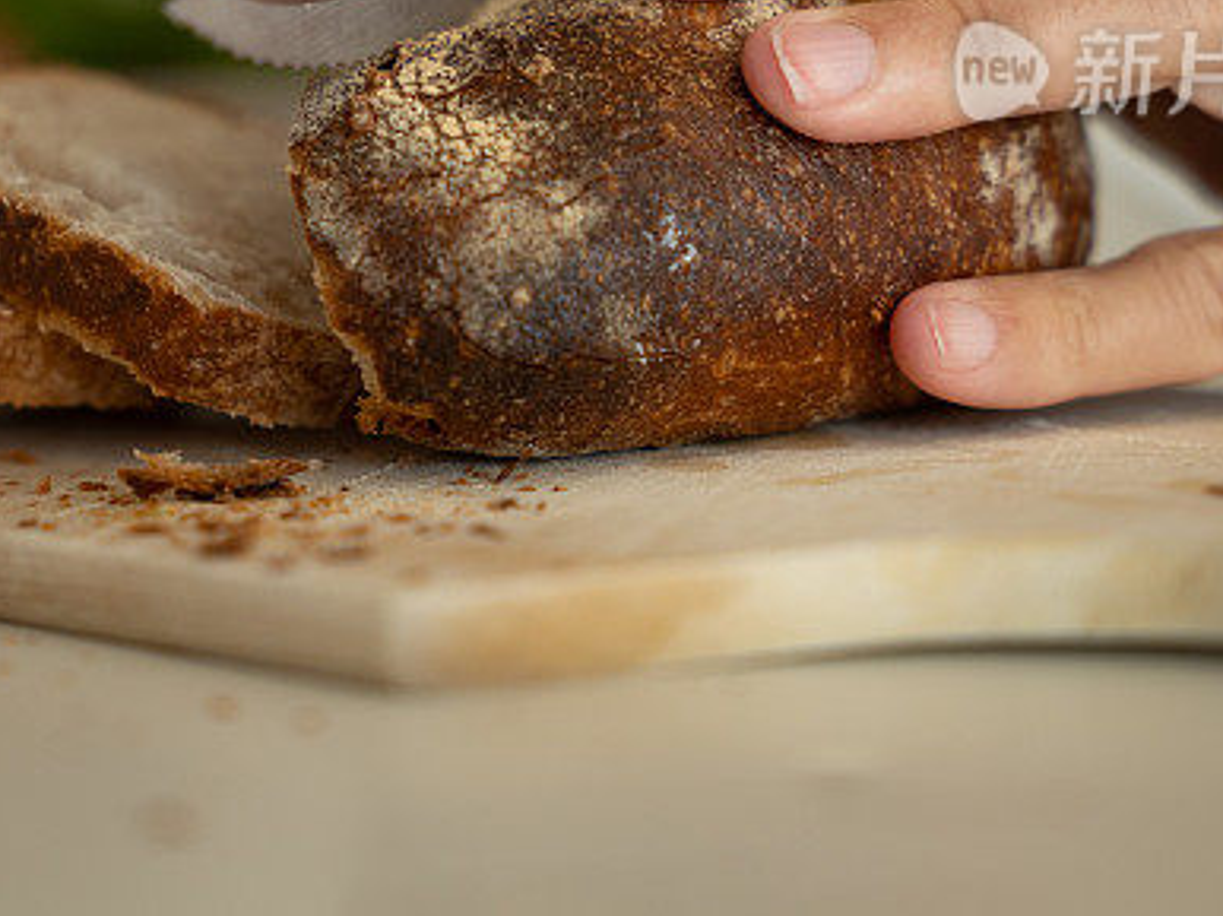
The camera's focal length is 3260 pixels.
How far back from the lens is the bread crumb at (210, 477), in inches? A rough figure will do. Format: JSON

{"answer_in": 22}

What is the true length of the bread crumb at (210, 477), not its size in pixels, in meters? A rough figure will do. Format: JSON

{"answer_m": 0.03}

